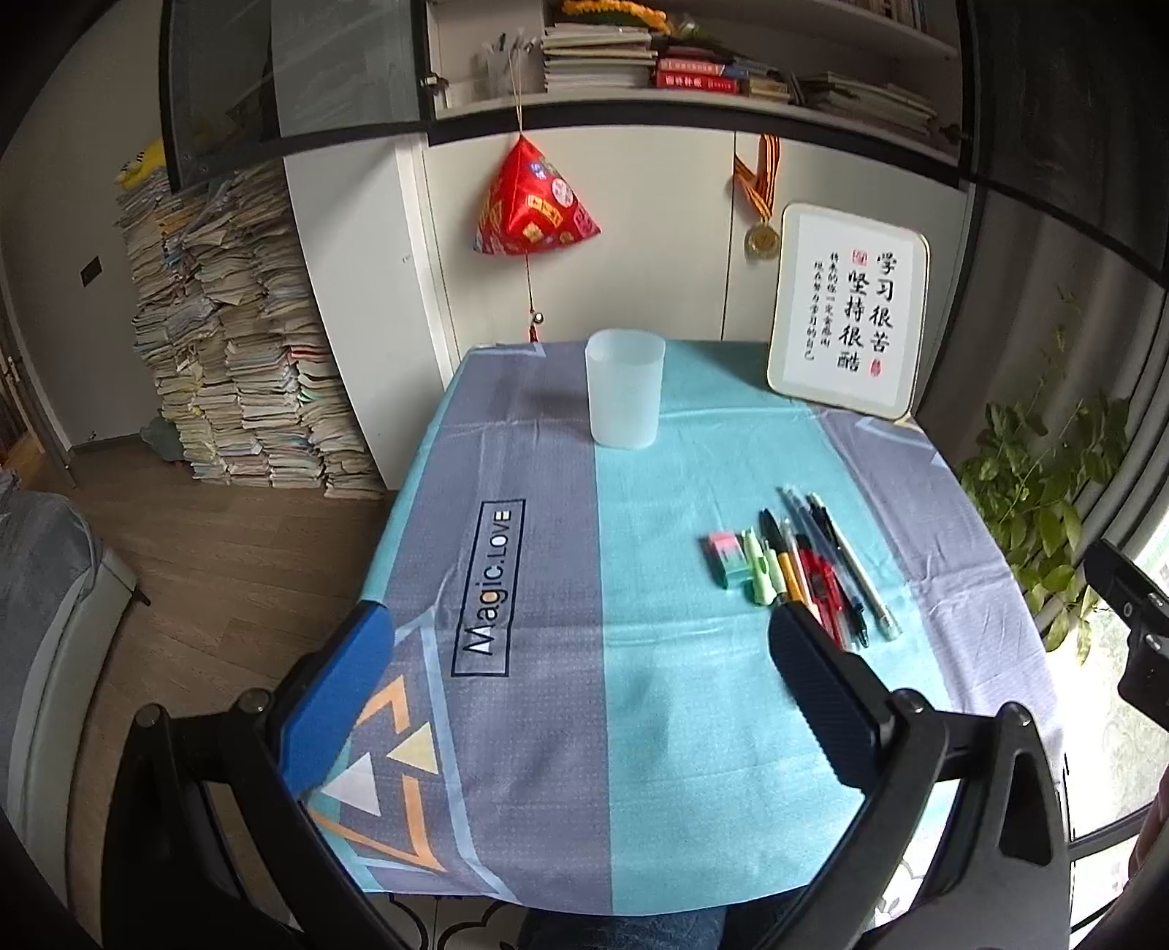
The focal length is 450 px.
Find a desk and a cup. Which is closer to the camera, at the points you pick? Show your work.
Desk: at (657, 731), depth ≈ 24.0 cm
Cup: at (625, 386), depth ≈ 38.5 cm
Depths: 24.0 < 38.5
Closer to the camera: desk
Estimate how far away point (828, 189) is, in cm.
58.7
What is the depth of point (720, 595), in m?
0.310
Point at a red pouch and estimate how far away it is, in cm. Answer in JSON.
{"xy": [532, 200], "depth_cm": 54.1}
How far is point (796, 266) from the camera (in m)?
0.443
